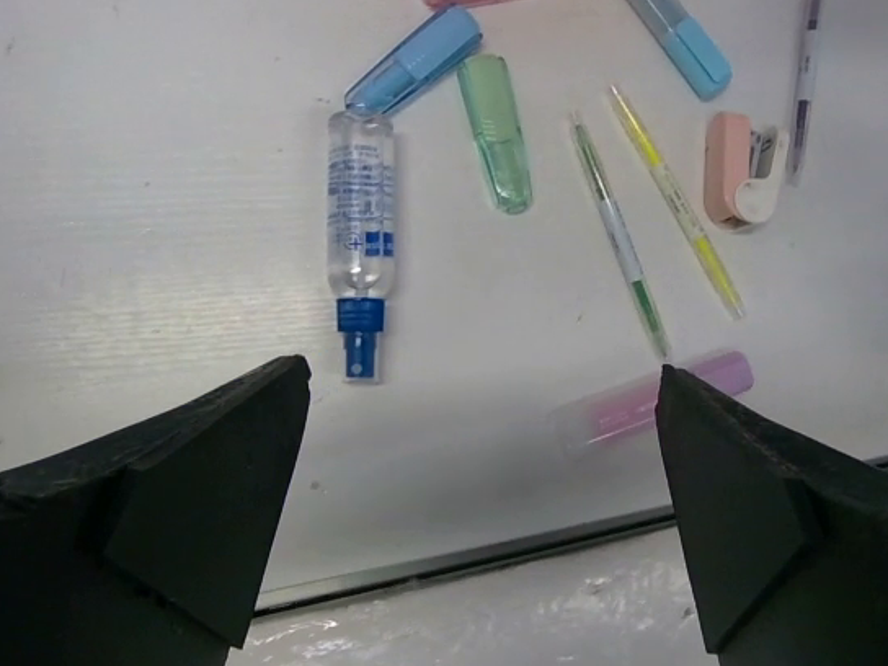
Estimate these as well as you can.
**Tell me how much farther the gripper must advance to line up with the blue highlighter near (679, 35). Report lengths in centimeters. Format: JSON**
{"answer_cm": 27.2}

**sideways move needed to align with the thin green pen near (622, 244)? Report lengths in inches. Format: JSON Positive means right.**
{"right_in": 2.8}

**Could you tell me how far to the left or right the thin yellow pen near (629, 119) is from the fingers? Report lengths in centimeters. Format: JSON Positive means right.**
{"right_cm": 7.6}

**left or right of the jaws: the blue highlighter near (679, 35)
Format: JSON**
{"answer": "right"}

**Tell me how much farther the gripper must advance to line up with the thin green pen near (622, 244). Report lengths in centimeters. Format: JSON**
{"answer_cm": 17.3}

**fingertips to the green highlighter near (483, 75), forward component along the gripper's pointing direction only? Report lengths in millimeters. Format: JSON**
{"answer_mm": 227}

